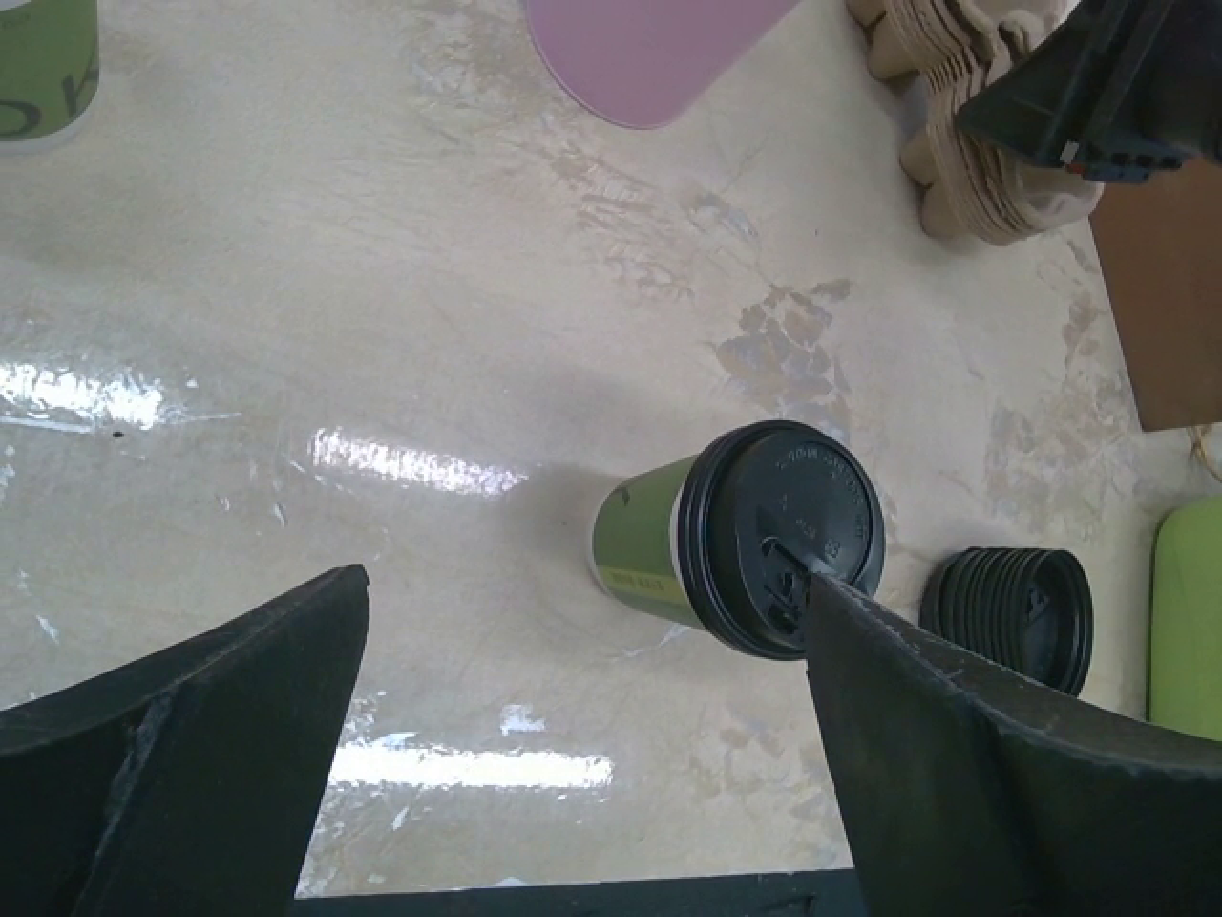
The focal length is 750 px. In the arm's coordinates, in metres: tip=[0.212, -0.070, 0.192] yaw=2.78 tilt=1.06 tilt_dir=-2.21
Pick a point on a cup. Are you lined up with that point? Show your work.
Cup: pixel (711, 543)
Spot straight below the gripper: (399, 581)
Gap right in the image: about 0.081 m
Gap up in the image: about 0.014 m
Image right, in the arm's axes = (cos(yaw), sin(yaw)) = (cos(2.78), sin(2.78)) = (-0.935, 0.354)
Image up, in the arm's axes = (-sin(yaw), cos(yaw)) = (-0.354, -0.935)
Move = gap right * image right + gap up * image up = 0.081 * (-0.935, 0.354) + 0.014 * (-0.354, -0.935) = (-0.081, 0.016) m
Goal = tip + move = (0.212, -0.070) + (-0.081, 0.016) = (0.131, -0.054) m
Distance to move = sqrt((-0.081)^2 + 0.016^2) = 0.083 m
Lined up (within 0.02 m)? 0.083 >= 0.02, so no
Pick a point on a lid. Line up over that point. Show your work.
Lid: pixel (795, 514)
Spot straight below the gripper: (399, 581)
Gap right in the image: about 0.117 m
Gap up in the image: about 0.025 m
Image right, in the arm's axes = (cos(yaw), sin(yaw)) = (cos(2.78), sin(2.78)) = (-0.935, 0.354)
Image up, in the arm's axes = (-sin(yaw), cos(yaw)) = (-0.354, -0.935)
Move = gap right * image right + gap up * image up = 0.117 * (-0.935, 0.354) + 0.025 * (-0.354, -0.935) = (-0.118, 0.018) m
Goal = tip + move = (0.212, -0.070) + (-0.118, 0.018) = (0.094, -0.052) m
Distance to move = sqrt((-0.118)^2 + 0.018^2) = 0.119 m
Lined up before moving (within 0.02 m)? 0.119 >= 0.02, so no
